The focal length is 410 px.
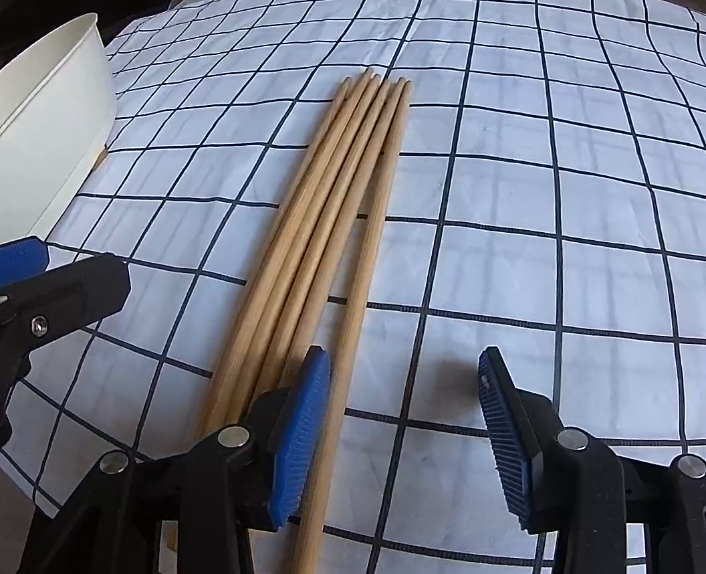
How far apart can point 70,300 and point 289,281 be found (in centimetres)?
8.1

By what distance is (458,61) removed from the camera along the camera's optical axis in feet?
0.71

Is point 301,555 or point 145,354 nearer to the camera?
point 301,555

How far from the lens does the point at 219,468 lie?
0.07 metres

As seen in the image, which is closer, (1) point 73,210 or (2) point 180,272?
(2) point 180,272

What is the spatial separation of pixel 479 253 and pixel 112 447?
16.2 cm

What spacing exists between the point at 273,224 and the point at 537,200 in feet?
0.36

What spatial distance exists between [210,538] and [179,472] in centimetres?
2.6

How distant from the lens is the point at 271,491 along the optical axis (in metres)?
0.07

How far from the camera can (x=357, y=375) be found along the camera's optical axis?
0.13 meters

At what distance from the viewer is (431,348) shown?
0.438ft

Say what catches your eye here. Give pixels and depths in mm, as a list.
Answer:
- checked cloth (604, 212): 146 mm

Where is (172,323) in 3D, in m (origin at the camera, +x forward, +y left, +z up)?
(0.157, 0.074, -0.015)

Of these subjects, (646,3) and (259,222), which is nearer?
(259,222)

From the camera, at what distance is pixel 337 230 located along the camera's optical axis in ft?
0.52

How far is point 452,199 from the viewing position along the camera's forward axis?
16.3 centimetres

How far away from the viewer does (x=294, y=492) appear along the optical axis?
7.9 cm

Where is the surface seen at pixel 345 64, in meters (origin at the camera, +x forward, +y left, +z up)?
(0.233, 0.008, 0.139)
